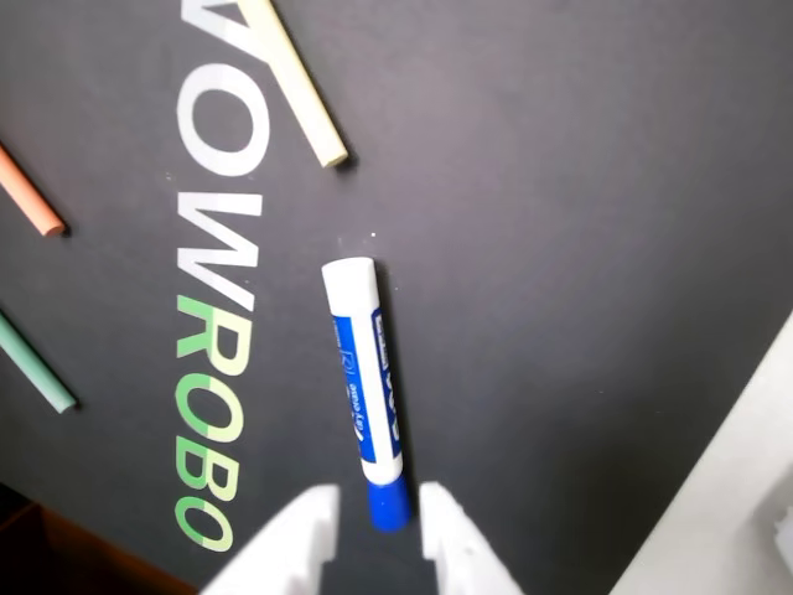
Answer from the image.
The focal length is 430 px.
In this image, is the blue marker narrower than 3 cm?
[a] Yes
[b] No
a

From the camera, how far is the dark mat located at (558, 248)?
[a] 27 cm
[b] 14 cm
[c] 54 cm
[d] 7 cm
b

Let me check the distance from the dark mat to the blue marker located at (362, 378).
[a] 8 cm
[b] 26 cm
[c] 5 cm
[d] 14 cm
a

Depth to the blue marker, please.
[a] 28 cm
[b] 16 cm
b

